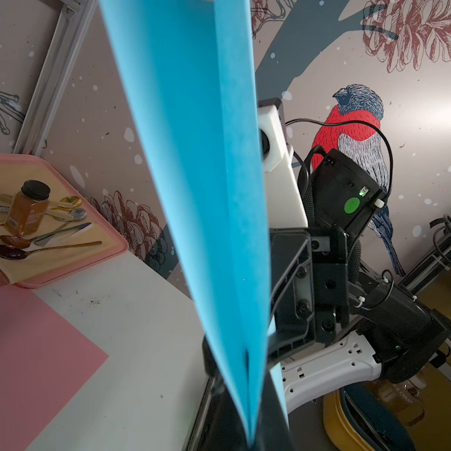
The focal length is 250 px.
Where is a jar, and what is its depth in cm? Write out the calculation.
Pixel: (28, 207)
Edge pixels: (16, 236), (39, 181)
Size in pixels = √((39 - 16)² + (236 - 181)²) = 60 px
Actual size ≈ 11.3 cm
Distance = focal length · actual size / size in pixels = 250 · 11.3 / 60 = 47.1 cm
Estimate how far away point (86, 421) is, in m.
0.370
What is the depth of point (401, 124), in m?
0.570
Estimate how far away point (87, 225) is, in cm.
64.9
